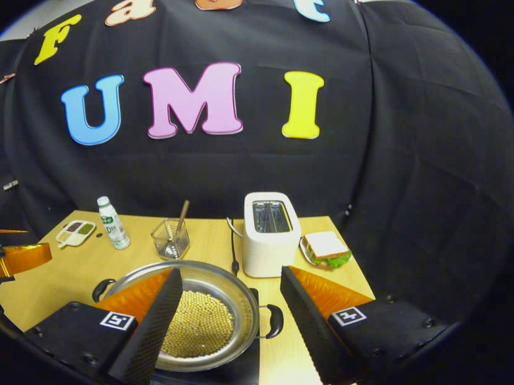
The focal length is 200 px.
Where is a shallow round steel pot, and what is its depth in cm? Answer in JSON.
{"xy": [206, 279], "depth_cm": 37.5}
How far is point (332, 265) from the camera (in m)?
0.437
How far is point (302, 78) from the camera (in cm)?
70.7
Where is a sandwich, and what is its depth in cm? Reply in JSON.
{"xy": [325, 248], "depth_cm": 48.3}
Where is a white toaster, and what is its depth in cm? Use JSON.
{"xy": [273, 231], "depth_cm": 43.2}
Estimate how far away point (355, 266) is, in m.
0.447
